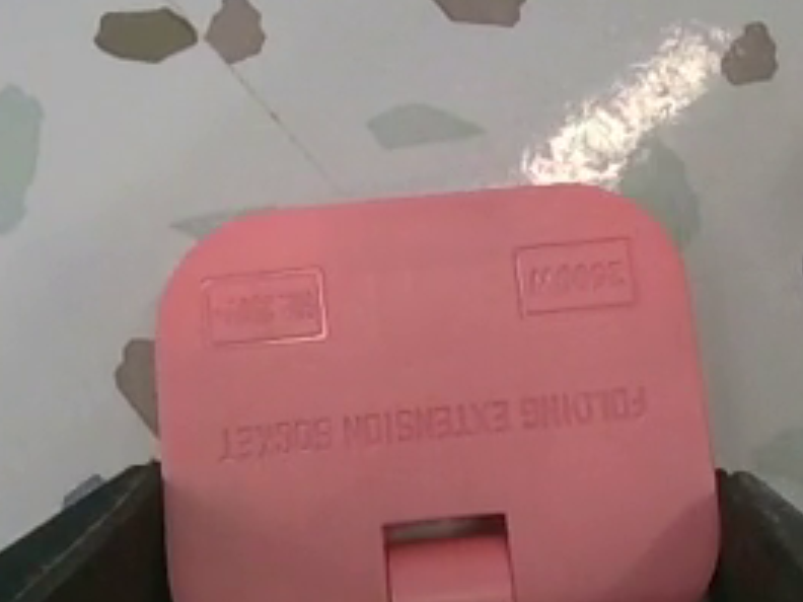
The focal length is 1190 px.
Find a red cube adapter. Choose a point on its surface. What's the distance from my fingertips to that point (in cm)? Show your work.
Where the fingertips would meet: pixel (443, 500), depth ~ 14.8 cm
Red cube adapter: pixel (439, 454), depth ~ 13.7 cm
Forward = object depth - fingertip depth = 13.7 - 14.8 = -1.1 cm
Right of the fingertips ~ 0.0 cm
Down from the fingertips ~ -0.7 cm
Distance = sqrt(forward**2 + right**2 + down**2) = sqrt((-1.1)**2 + 0.0**2 + (-0.7)**2) = 1.3 cm
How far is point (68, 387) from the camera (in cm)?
15.5
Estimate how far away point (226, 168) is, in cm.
16.2
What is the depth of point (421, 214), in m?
0.144
